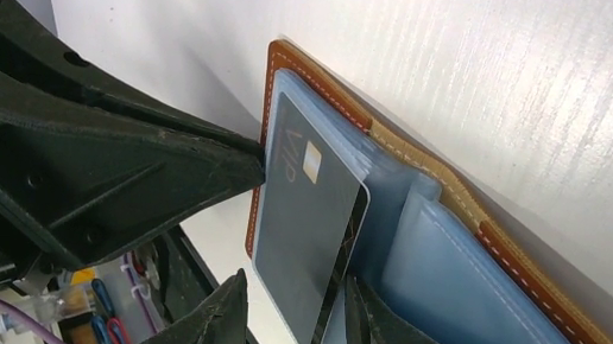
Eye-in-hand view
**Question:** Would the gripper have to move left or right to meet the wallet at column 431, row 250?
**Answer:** From what I can see, right.

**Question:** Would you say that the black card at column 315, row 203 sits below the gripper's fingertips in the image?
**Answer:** No.

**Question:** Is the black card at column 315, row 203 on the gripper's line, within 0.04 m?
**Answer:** Yes.

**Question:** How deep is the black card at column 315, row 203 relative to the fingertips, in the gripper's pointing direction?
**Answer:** 1.7 cm along the approach axis.

